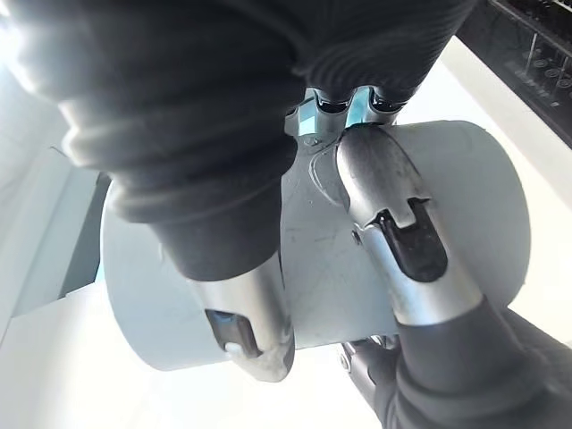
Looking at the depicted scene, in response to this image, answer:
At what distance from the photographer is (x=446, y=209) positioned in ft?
0.292

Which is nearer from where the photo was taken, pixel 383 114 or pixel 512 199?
pixel 512 199

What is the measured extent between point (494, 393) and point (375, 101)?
103 millimetres

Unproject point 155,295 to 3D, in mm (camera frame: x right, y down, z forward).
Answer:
(-39, 22, 85)

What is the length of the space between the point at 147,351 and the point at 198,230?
2.07 inches

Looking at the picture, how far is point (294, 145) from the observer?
2.65 inches

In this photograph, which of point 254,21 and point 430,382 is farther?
point 430,382

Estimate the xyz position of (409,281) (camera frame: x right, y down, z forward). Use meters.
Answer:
(0.035, 0.015, 0.072)

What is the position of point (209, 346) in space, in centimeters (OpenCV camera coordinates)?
(-2.3, 3.9, 8.7)

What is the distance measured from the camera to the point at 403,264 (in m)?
0.072

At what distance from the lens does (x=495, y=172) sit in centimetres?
9.3

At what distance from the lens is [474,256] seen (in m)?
0.087

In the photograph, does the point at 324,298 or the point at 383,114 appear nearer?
the point at 324,298

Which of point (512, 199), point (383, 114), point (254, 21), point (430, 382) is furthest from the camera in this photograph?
point (383, 114)

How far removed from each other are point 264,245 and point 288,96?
0.117 feet

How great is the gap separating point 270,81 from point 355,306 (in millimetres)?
69

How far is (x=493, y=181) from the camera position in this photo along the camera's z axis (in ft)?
0.301

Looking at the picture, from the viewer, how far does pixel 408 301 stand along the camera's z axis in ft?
0.238

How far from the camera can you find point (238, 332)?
0.233ft

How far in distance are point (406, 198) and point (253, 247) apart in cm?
4.2

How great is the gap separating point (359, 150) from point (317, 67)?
2.4 cm

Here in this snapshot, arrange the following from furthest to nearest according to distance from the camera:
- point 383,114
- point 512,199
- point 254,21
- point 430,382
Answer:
point 383,114 → point 512,199 → point 430,382 → point 254,21

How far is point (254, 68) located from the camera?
5.4 cm
